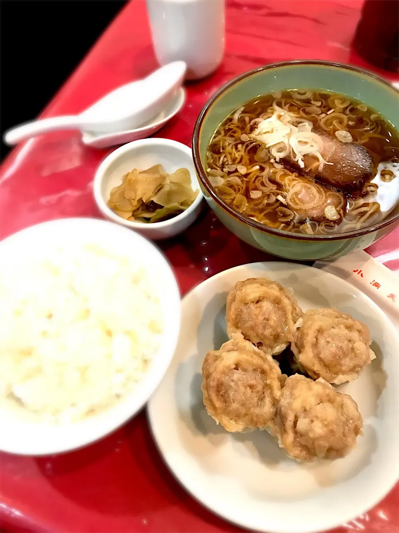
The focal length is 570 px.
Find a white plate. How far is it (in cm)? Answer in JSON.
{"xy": [140, 130], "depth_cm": 42.4}
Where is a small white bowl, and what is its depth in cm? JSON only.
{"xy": [142, 162], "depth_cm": 41.3}
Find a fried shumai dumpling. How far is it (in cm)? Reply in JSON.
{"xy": [240, 386], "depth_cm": 30.7}
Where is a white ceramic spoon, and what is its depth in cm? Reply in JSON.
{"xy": [114, 107], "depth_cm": 43.7}
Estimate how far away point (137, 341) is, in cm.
30.2
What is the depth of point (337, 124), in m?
0.398
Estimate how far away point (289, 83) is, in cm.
39.9
